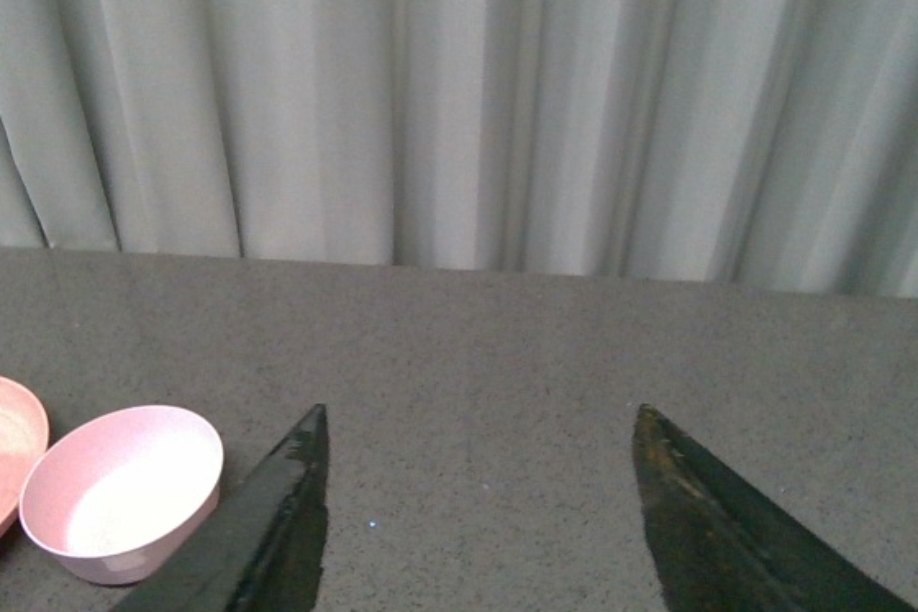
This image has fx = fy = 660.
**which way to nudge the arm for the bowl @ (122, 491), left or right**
left

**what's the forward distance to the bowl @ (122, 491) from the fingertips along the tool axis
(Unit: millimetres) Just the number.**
236

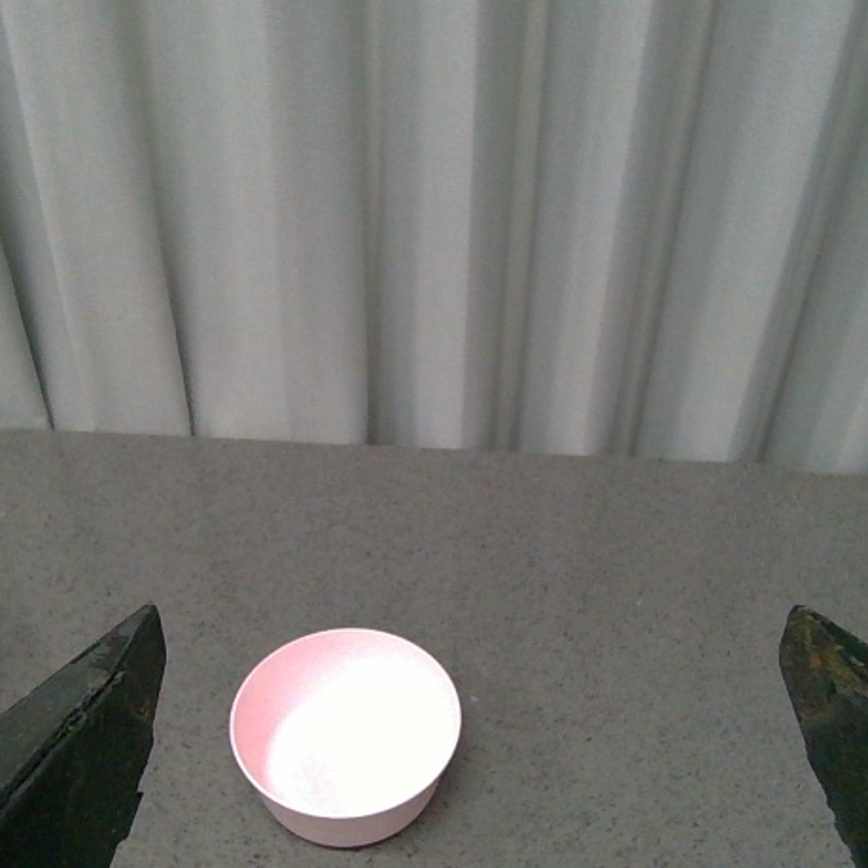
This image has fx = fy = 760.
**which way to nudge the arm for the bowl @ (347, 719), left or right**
left

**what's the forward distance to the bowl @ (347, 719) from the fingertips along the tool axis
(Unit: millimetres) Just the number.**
232

